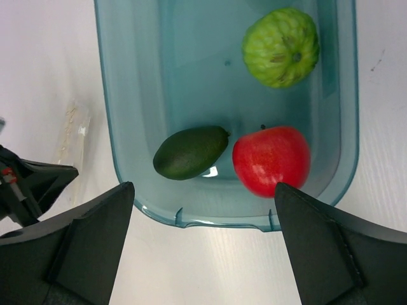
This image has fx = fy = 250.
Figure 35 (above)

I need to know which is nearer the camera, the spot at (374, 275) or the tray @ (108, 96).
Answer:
The spot at (374, 275).
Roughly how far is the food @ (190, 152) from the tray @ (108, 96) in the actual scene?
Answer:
112 millimetres.
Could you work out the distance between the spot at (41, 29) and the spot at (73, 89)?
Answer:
122 millimetres.
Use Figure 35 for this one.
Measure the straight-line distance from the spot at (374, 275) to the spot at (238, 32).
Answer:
303 millimetres.
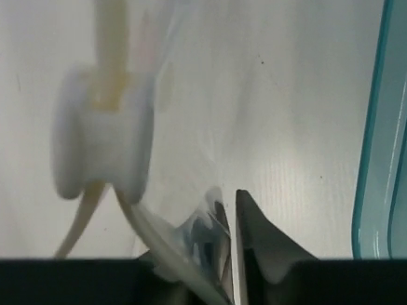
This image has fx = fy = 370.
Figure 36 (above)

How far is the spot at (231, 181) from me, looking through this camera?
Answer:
261 millimetres.
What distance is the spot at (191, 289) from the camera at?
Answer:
64 millimetres.
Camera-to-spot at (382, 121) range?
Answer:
199 millimetres.
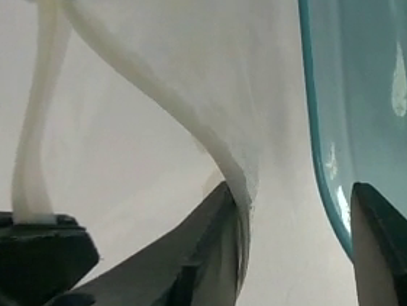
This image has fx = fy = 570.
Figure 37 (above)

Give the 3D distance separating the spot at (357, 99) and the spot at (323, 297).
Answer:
111 millimetres.
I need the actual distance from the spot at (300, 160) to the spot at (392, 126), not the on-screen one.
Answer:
51 millimetres.
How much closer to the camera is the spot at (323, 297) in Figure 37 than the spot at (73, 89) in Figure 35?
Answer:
106 millimetres.
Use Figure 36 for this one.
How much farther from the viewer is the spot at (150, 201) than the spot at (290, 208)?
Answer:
44 millimetres.
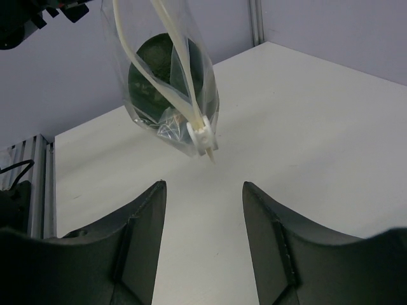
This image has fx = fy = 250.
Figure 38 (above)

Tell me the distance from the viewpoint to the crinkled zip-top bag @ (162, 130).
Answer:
149 millimetres.
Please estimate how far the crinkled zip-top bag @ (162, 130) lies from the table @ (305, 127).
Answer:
390 millimetres.
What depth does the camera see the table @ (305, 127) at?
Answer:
472 millimetres.
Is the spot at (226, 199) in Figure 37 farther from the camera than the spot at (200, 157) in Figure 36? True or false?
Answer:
False.
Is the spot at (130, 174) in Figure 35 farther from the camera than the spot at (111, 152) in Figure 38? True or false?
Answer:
False.
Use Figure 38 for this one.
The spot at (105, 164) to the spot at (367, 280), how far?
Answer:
541 millimetres.
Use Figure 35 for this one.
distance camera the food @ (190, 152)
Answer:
286 millimetres.
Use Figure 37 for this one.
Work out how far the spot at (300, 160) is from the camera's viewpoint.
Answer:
284 millimetres.
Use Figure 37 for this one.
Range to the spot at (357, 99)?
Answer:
258 millimetres.
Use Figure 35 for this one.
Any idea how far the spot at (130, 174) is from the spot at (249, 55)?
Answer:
185 millimetres.
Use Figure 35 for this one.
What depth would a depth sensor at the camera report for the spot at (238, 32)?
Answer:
305 millimetres.
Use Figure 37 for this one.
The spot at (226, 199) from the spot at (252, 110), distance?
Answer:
161 millimetres.
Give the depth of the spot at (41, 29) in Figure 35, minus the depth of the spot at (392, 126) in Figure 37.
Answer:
164 millimetres.
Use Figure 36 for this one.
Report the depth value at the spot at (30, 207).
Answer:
389 millimetres.
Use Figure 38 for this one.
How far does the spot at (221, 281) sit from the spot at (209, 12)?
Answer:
718 millimetres.
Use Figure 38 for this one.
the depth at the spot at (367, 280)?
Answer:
40 millimetres.
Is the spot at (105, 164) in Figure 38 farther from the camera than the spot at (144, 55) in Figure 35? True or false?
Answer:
True.
